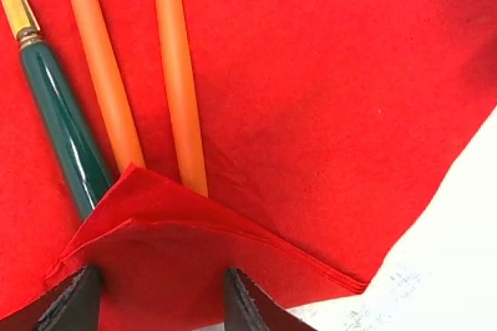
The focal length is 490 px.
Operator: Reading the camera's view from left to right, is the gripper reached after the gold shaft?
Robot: Yes
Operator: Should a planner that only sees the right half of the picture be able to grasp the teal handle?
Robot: No
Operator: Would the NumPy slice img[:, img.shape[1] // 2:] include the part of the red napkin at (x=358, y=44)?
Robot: Yes
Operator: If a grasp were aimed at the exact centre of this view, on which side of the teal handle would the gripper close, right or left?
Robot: Right
